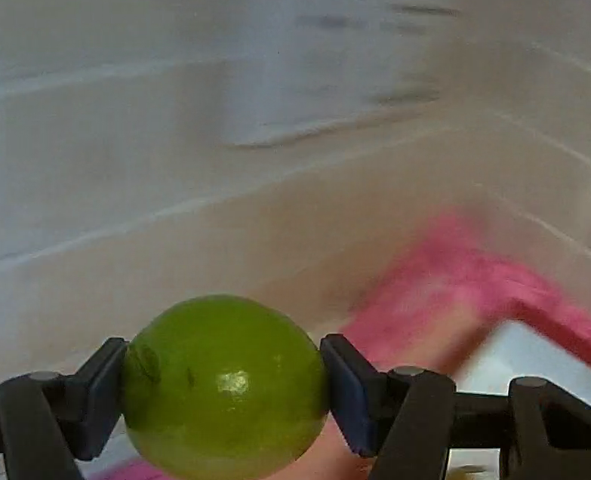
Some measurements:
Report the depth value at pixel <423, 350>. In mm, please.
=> Pixel <423, 350> sits about 453 millimeters away.
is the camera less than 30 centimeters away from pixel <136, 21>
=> yes
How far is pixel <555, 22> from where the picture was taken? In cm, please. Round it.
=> I'd say 42 centimeters.
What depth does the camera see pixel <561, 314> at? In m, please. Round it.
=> It's 0.46 meters away.
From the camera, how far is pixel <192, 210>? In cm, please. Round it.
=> The camera is 27 centimeters from pixel <192, 210>.
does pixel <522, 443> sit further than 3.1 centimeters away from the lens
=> yes
